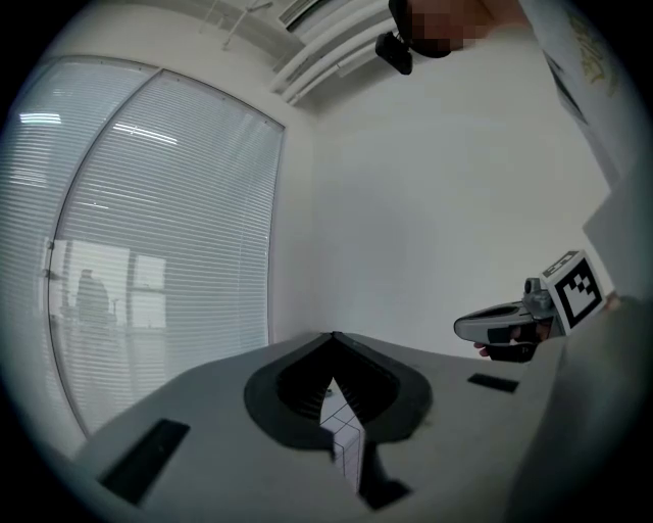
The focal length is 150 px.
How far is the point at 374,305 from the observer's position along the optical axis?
2.317ft

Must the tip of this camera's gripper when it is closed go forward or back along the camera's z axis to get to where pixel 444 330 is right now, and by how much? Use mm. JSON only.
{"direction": "forward", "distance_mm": 387}

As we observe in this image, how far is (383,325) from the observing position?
0.666 metres

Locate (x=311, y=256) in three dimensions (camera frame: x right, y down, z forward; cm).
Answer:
(-10.9, -2.4, 103.0)

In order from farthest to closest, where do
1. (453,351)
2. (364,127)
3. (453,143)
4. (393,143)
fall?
(364,127), (393,143), (453,143), (453,351)

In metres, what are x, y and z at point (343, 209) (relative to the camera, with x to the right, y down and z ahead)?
(0.093, -0.307, 0.904)

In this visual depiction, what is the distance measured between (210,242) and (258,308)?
1.340 feet

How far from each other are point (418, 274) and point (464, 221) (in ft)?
0.969

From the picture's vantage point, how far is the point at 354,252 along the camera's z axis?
818mm

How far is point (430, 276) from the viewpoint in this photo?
1.865ft

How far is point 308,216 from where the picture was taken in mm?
1066

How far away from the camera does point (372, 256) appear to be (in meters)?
0.747

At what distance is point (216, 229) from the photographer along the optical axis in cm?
64.0

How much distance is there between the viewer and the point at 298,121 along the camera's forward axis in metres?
1.091

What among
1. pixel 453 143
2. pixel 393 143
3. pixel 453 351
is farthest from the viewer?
pixel 393 143

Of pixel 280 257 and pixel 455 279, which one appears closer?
pixel 455 279

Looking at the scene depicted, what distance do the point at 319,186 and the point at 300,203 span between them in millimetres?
209

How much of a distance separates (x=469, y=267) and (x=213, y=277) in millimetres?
1083

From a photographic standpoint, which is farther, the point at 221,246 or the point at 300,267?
the point at 300,267

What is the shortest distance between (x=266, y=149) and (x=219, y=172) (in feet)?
1.275

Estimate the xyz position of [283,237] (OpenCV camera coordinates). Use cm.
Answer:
(-26.8, -13.8, 89.6)

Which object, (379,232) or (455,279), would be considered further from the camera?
(379,232)

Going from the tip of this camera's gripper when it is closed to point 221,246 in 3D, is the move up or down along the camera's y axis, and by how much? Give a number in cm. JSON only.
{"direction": "up", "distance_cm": 12.0}

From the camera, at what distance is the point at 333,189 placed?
3.219 ft

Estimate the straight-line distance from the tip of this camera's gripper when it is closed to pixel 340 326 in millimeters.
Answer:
776

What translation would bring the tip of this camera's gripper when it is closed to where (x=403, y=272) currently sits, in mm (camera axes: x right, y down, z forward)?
(328, -1, 533)

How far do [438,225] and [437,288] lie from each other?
0.266 m
